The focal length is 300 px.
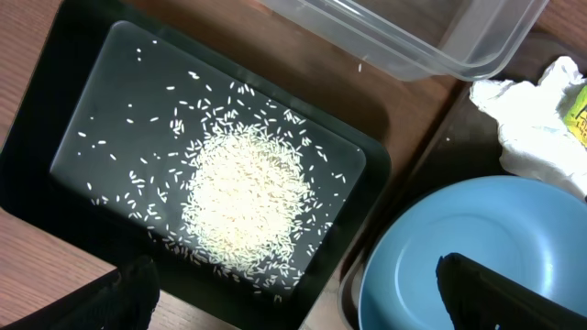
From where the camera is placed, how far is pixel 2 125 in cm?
26.3

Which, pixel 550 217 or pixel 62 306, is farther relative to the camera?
pixel 550 217

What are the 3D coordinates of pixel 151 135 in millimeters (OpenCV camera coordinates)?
(-127, -27, 261)

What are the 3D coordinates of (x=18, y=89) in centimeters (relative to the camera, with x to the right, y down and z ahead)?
(-24.3, -6.7, 25.9)

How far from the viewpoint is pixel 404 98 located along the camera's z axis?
25.6 centimetres

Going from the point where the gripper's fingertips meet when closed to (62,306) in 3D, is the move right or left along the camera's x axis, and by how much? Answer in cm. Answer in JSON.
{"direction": "left", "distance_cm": 4.8}

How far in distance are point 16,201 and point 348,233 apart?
0.274m

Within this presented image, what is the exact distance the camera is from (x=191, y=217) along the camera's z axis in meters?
0.269

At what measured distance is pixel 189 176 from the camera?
264 mm

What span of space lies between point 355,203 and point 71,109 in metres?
0.260

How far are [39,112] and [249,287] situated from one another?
0.228m

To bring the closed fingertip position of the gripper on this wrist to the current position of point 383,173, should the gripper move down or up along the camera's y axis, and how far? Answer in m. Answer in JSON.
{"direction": "up", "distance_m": 0.027}

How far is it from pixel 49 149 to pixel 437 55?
1.019 ft

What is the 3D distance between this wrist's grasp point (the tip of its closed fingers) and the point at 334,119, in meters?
0.169

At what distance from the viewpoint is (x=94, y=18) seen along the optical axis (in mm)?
234

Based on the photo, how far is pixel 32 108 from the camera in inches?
8.93

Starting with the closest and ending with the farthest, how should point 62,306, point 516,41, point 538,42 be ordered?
point 62,306
point 516,41
point 538,42

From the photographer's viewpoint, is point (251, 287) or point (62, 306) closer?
point (62, 306)

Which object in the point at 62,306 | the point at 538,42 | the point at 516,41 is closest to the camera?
the point at 62,306

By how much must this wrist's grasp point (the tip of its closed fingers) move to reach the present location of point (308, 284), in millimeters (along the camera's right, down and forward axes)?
(12, 74, 174)

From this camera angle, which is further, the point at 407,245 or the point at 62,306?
the point at 407,245

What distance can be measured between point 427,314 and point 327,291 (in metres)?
0.096

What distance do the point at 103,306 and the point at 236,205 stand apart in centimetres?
19.7

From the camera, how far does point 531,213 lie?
244mm

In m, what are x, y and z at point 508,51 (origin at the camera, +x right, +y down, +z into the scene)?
(0.113, -0.061, 0.157)

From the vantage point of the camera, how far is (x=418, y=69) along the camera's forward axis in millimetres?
214

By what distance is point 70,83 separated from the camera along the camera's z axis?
244mm
